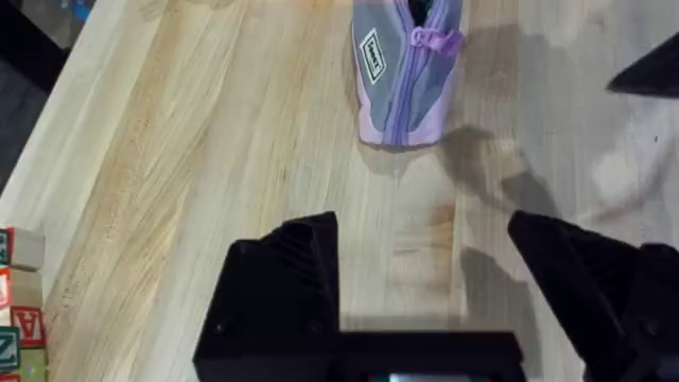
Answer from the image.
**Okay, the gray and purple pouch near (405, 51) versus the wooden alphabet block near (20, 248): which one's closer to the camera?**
the gray and purple pouch

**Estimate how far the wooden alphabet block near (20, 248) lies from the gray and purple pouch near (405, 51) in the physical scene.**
roughly 33.7 centimeters

